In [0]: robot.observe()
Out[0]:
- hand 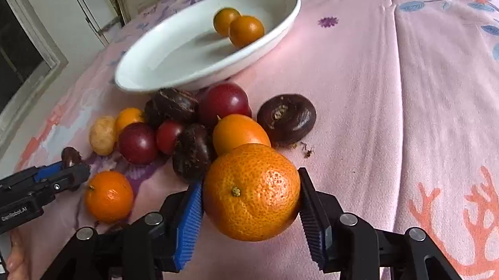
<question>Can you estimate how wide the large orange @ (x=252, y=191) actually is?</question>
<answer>0.041 m</answer>
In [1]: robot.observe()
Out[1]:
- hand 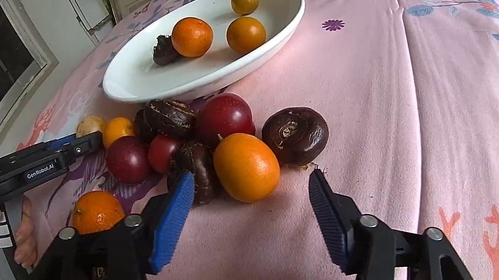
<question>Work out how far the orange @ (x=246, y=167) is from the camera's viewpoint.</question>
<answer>0.121 m</answer>
